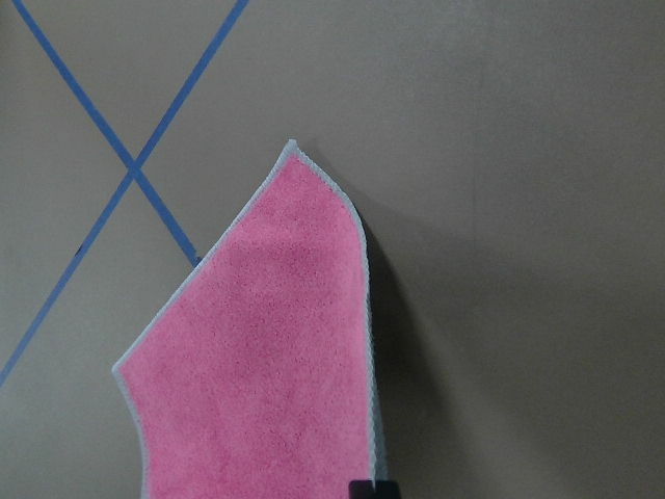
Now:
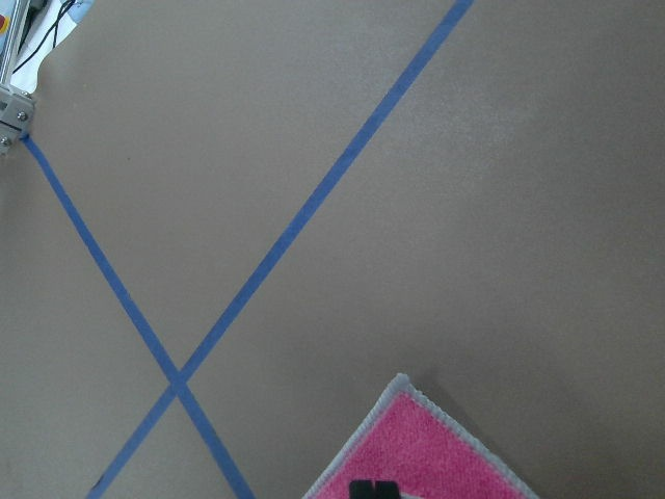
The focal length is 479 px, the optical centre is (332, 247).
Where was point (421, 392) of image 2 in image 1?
[304, 153]
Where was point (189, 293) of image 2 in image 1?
[141, 98]
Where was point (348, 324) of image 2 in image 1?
[258, 110]
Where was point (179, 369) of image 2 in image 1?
[134, 159]
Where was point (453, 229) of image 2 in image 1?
[337, 27]
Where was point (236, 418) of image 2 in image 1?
[177, 189]
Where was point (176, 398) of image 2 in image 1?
[133, 181]
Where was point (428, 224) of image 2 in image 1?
[319, 24]
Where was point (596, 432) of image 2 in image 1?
[412, 169]
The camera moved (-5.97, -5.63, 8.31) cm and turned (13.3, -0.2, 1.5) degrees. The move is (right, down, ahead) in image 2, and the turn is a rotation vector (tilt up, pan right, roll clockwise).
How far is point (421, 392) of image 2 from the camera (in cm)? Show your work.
Match in image 1: (304, 153)
Lens distortion: small
Corrected for the turn = (304, 153) rotated by (-13.3, 0.2, -1.5) degrees = (305, 266)
Parallax in y = 266 - 392 = -126 px
Pixels from centre = 266 - 247 = 19 px
Depth = (focal length · move down - pixels from centre · move ahead) / parallax = (479 · (-5.63) - 19 · 8.31) / (-126) = (-2696.77 - 157.89) / (-126) = -2854.66 / (-126) = 22.7 cm
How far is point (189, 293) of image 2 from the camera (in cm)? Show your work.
Match in image 1: (141, 98)
Lens distortion: small
Corrected for the turn = (141, 98) rotated by (-13.3, 0.2, -1.5) degrees = (149, 219)
Parallax in y = 219 - 293 = -74 px
Pixels from centre = 219 - 247 = -28 px
Depth = (focal length · move down - pixels from centre · move ahead) / parallax = (479 · (-5.63) - (-28) · 8.31) / (-74) = (-2696.77 - (-232.68)) / (-74) = -2464.09 / (-74) = 33.3 cm
